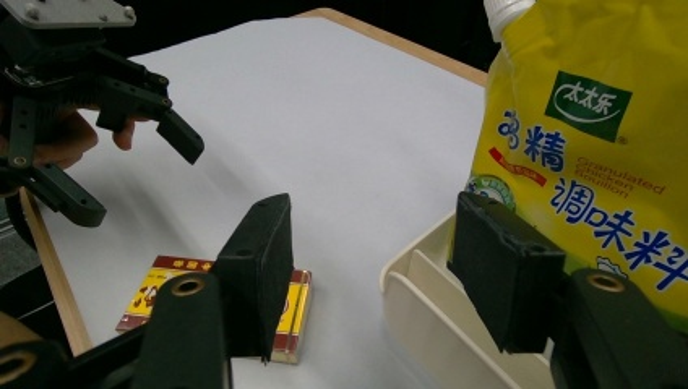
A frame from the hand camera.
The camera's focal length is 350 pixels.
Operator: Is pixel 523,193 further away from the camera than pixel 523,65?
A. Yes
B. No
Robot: A.
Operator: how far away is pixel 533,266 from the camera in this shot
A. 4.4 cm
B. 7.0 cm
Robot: B.
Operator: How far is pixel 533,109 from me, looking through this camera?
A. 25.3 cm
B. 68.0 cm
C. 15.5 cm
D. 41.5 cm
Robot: C.
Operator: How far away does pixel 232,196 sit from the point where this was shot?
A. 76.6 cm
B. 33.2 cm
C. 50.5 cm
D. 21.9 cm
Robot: B.
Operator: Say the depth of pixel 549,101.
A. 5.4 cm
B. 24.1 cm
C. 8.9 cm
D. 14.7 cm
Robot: D.
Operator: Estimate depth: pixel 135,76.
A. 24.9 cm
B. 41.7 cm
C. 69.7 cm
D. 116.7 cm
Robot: A.
